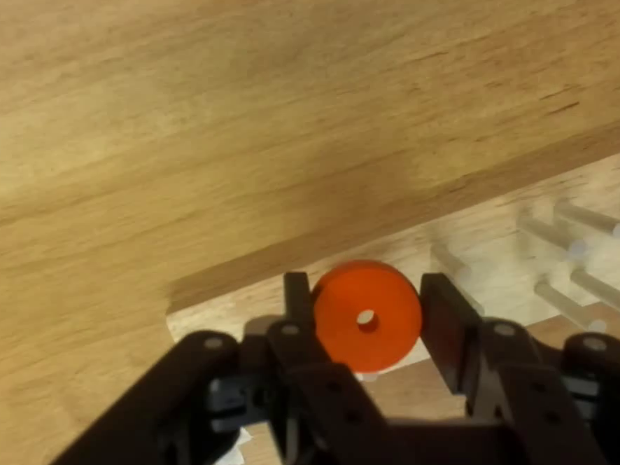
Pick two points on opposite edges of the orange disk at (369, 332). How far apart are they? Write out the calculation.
Real size ≈ 3.7 cm
Opposite edges: (360, 259), (375, 375)
Size in the image = √((375 − 360)² + (375 − 259)²) = 117 px
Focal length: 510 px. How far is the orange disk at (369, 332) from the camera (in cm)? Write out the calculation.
Depth = focal length × real size ÷ size in the image = 510 × 3.7 ÷ 117 = 16.1 cm
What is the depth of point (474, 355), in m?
0.125
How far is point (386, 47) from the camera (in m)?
0.187
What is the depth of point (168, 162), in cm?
19.7
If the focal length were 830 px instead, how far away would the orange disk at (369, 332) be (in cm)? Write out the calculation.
Depth = focal length × real size ÷ size in the image = 830 × 3.7 ÷ 117 = 26.2 cm
